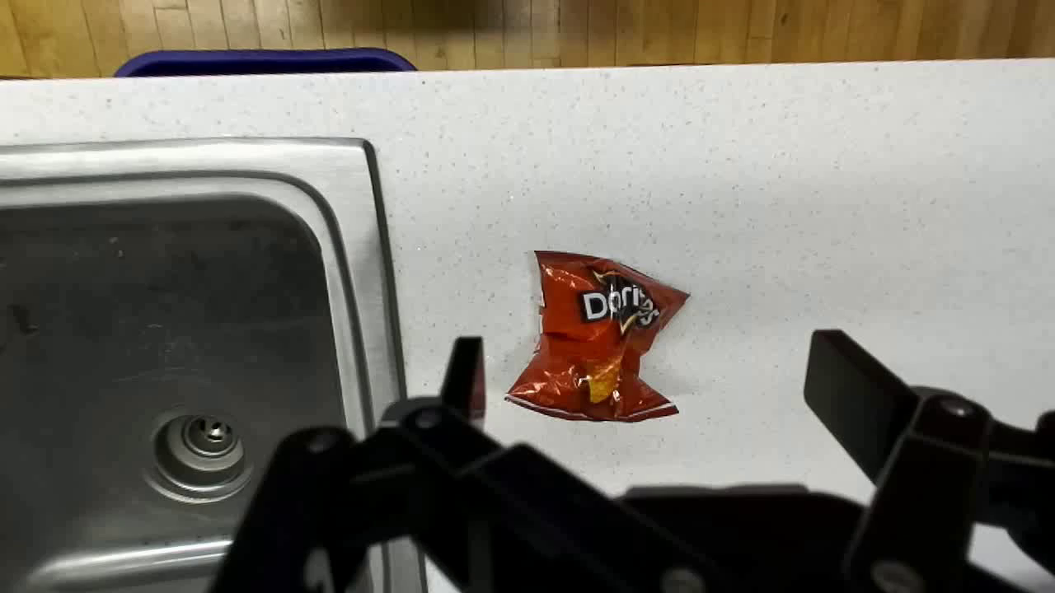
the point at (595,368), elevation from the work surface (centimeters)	7.2
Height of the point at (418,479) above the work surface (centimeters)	35.1
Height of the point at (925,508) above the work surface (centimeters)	38.5
